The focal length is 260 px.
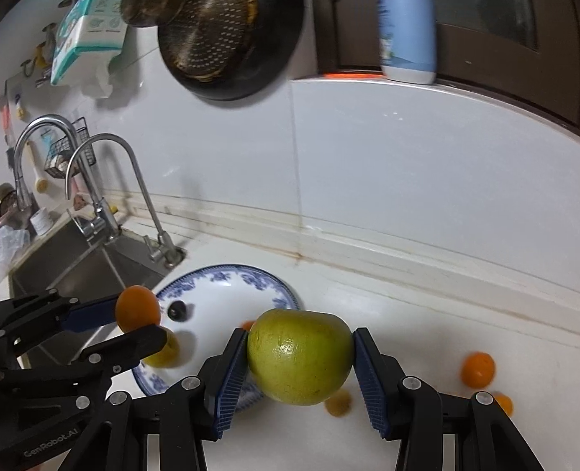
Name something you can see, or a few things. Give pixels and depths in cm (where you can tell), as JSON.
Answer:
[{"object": "yellow fruit", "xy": [165, 353]}, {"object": "large green fruit", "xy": [300, 357], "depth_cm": 9.0}, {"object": "orange", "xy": [138, 307], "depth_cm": 12.9}, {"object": "plate", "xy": [273, 286], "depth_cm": 32.3}]

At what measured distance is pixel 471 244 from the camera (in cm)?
25.4

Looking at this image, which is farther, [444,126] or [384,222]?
[384,222]

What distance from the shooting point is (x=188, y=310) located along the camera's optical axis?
1.023 feet

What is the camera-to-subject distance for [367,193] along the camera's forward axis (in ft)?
0.966

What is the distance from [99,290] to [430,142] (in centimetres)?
57.6

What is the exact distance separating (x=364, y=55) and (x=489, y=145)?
0.599ft

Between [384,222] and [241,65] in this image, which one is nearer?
[241,65]

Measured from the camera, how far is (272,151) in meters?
0.323

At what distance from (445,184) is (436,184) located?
10 mm

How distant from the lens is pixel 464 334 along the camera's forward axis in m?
0.240

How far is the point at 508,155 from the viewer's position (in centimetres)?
18.1

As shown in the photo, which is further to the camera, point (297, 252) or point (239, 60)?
point (297, 252)

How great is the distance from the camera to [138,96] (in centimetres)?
37.4

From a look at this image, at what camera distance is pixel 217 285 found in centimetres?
34.1

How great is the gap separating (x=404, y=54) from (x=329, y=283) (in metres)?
0.293

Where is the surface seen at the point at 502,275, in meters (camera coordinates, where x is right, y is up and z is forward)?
(0.269, -0.042, 0.243)

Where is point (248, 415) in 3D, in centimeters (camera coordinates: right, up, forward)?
(-4.1, -16.9, 19.8)
